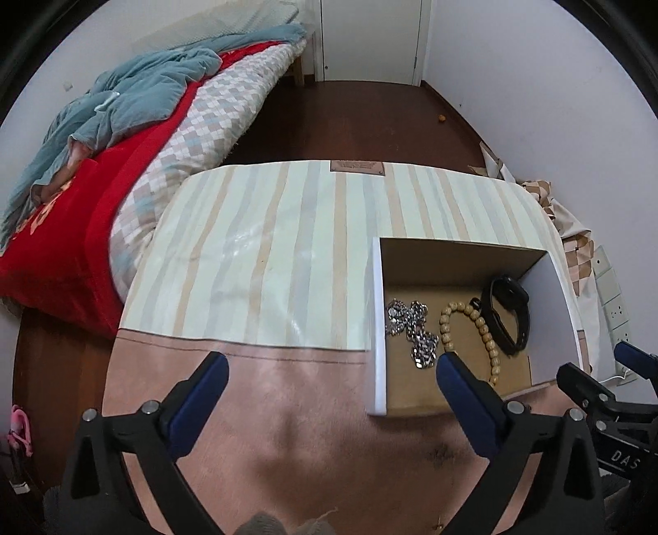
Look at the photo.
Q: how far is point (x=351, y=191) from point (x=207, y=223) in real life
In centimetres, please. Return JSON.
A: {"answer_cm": 18.3}
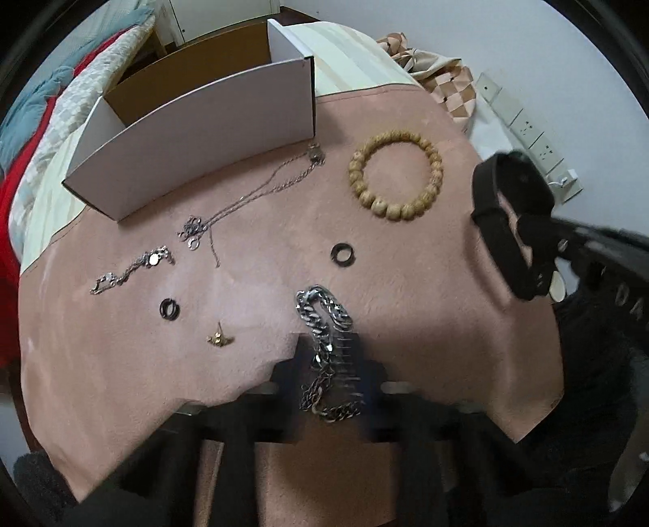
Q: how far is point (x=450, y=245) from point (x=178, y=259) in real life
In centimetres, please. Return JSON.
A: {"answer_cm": 17.5}
